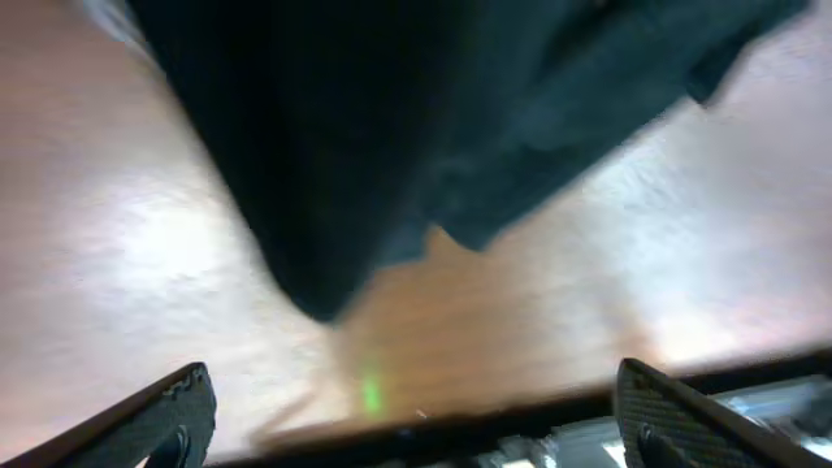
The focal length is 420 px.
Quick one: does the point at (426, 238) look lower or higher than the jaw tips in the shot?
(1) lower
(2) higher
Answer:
2
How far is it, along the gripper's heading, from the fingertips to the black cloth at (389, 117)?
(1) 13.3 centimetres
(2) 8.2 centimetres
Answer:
2
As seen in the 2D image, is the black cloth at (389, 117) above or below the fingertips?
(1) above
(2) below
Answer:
1
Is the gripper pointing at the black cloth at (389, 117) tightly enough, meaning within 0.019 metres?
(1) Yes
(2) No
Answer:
2
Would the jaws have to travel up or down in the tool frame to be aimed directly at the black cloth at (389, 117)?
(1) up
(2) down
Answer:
1
